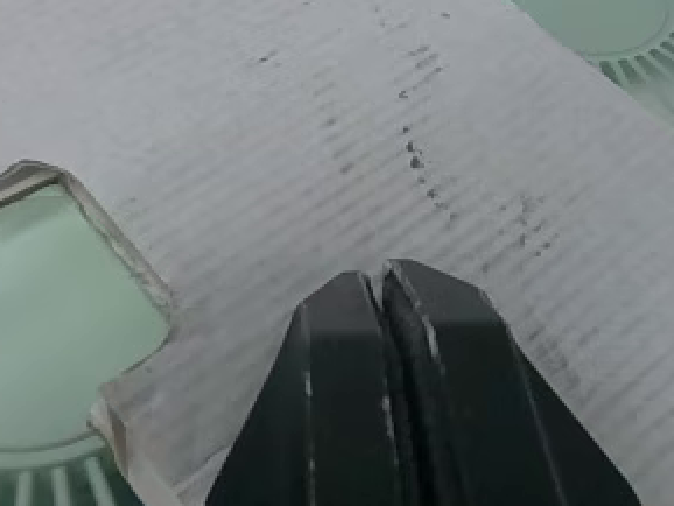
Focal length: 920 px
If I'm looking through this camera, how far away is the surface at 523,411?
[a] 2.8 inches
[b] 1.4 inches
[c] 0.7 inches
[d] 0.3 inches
a
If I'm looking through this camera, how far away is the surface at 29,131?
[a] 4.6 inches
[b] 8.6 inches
a
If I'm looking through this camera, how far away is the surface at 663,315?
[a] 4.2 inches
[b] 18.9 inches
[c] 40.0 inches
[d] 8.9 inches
a
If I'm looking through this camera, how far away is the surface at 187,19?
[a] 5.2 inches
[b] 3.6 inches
a
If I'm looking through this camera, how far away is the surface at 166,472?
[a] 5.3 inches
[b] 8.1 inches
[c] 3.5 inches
c
